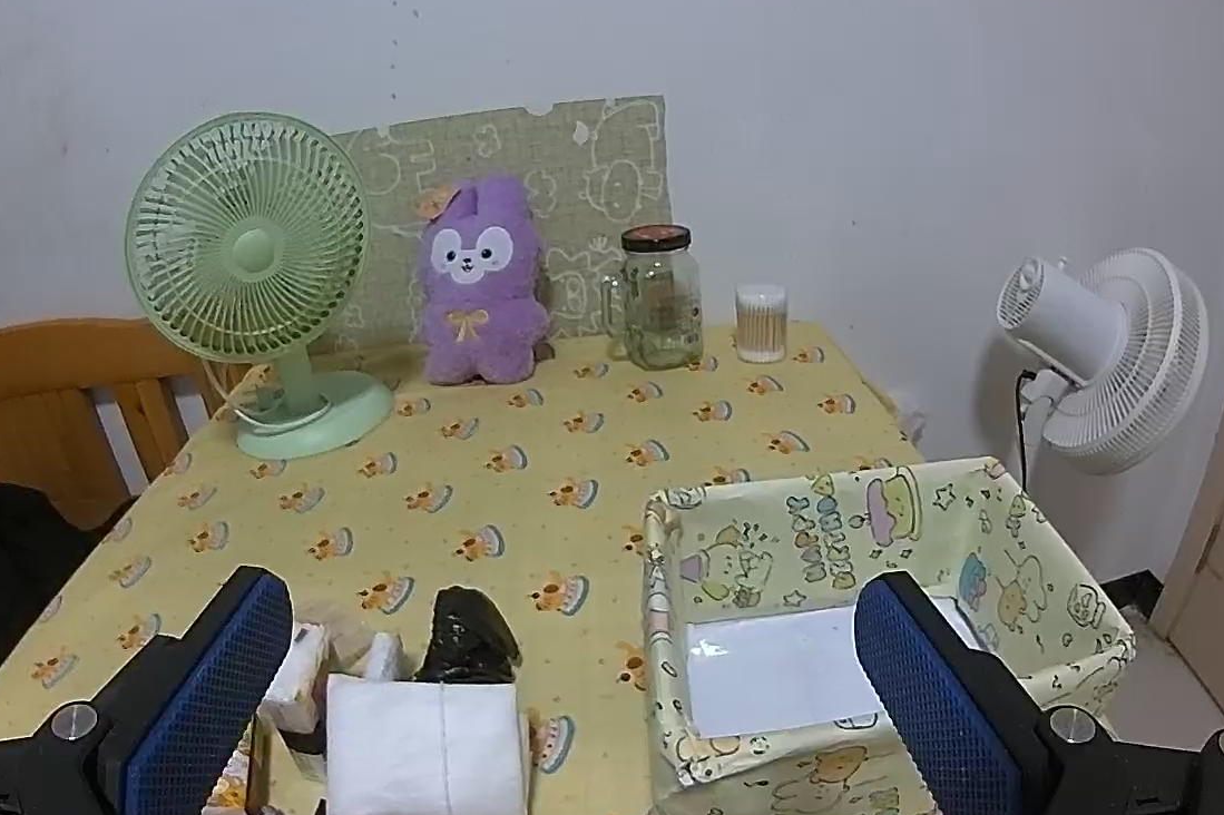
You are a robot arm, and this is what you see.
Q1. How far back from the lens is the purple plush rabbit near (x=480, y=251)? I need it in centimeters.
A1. 69.6 centimeters from the camera.

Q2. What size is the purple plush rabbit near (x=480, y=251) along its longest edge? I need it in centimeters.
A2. Around 22.3 centimeters, longest side.

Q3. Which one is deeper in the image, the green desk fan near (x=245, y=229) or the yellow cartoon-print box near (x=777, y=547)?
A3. The green desk fan lies farther out.

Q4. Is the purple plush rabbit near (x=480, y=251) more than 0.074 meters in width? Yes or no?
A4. Yes

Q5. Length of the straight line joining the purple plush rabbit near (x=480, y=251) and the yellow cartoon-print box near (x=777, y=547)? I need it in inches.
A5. About 18.5 inches apart.

